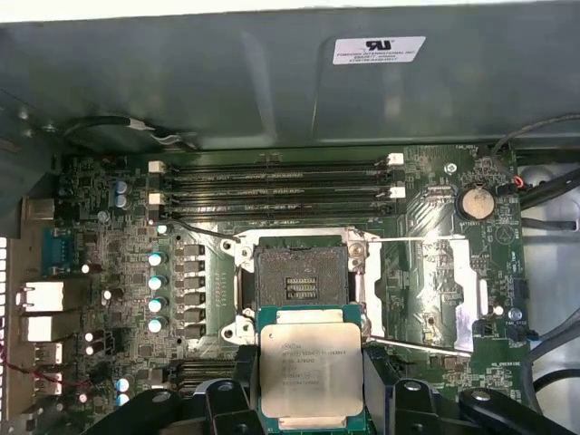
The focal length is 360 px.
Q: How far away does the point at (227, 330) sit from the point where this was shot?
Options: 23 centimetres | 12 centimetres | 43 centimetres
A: 23 centimetres
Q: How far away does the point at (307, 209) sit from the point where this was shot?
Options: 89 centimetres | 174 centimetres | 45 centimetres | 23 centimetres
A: 23 centimetres
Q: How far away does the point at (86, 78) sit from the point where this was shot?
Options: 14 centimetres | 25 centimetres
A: 14 centimetres
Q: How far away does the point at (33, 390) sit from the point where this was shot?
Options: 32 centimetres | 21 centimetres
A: 21 centimetres
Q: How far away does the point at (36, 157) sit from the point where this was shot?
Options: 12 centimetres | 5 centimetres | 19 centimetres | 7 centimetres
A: 19 centimetres
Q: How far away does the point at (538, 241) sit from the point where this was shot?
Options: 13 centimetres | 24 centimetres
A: 24 centimetres
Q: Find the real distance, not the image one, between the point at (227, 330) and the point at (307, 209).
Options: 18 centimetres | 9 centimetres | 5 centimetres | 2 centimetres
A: 9 centimetres
